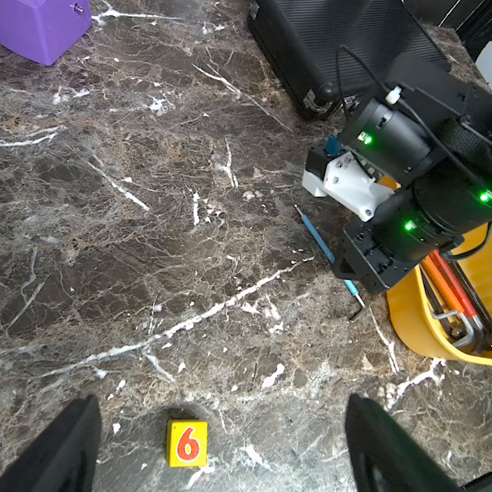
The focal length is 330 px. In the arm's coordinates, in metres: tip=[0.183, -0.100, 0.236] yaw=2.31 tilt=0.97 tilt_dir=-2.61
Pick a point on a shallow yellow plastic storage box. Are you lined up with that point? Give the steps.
Shallow yellow plastic storage box: at (422, 332)
Spot straight below the gripper: (156, 409)
Offset right in the picture ~ 0.261 m
Offset up in the picture ~ 0.065 m
Picture right, in the arm's axes = (cos(yaw), sin(yaw)) = (cos(2.31), sin(2.31)) = (-0.674, 0.739)
Picture up, in the arm's axes = (-sin(yaw), cos(yaw)) = (-0.739, -0.674)
Move = offset right * picture right + offset up * picture up = 0.261 * (-0.674, 0.739) + 0.065 * (-0.739, -0.674) = (-0.224, 0.149) m
Goal = tip + move = (0.183, -0.100) + (-0.224, 0.149) = (-0.041, 0.049) m
Length of the move = sqrt((-0.224)**2 + 0.149**2) = 0.269 m
Lined up (within 0.02 m)? 0.269 >= 0.02, so no
